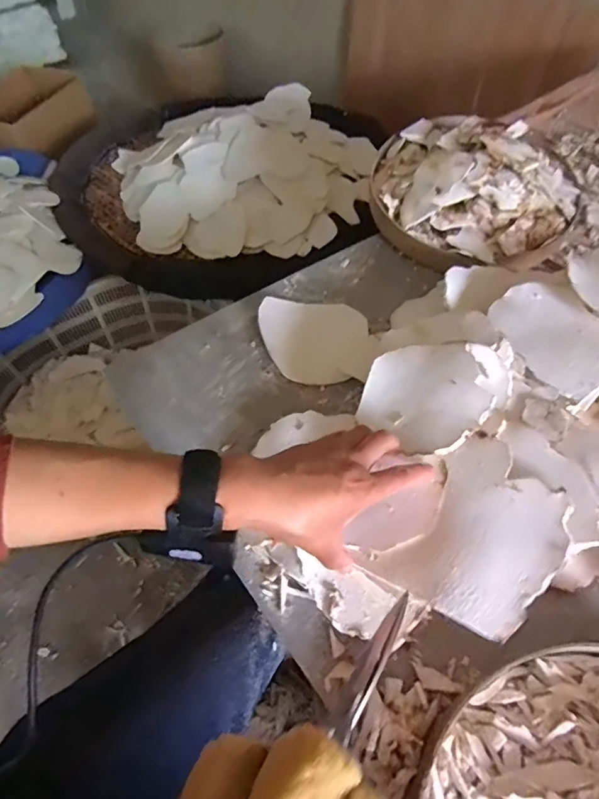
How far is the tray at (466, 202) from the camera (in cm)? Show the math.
Edge pixels: (369, 189), (588, 191)
Actual size: about 31.6 cm
Size in the image = sqrt((588 - 369)^2 + (191 - 189)^2) = 219 px
Focal length: about 480 px
Depth = focal length * actual size / size in the image = 480 * 31.6 / 219 = 69.3 cm
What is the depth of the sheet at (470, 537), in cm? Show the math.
Edge pixels: (502, 443), (387, 582)
Actual size: about 14.4 cm
Size in the image = sqrt((502 - 387)^2 + (582 - 443)^2) = 180 px
Depth = focal length * actual size / size in the image = 480 * 14.4 / 180 = 38.4 cm
